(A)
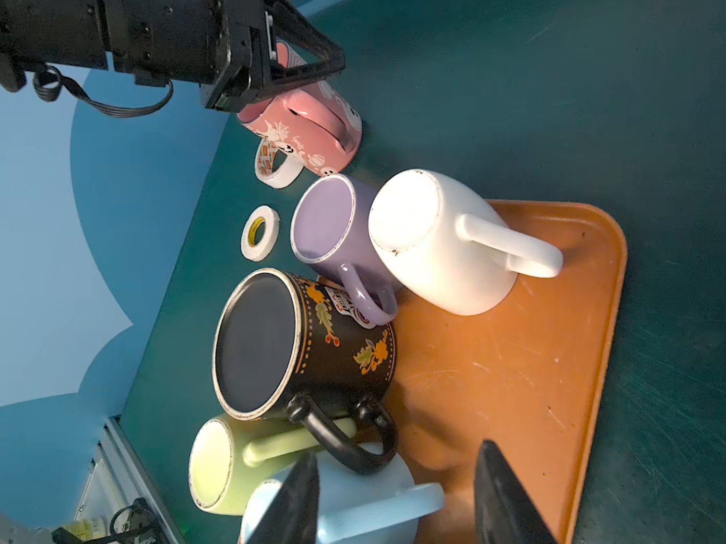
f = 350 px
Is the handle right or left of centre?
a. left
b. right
b. right
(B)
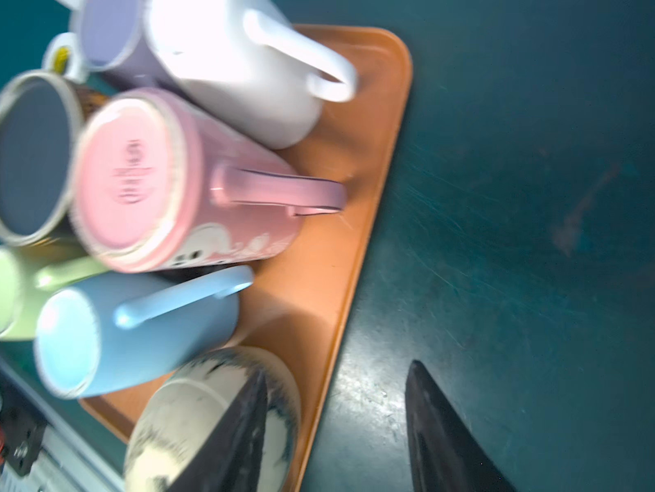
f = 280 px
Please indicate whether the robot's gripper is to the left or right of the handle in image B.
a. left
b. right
b. right
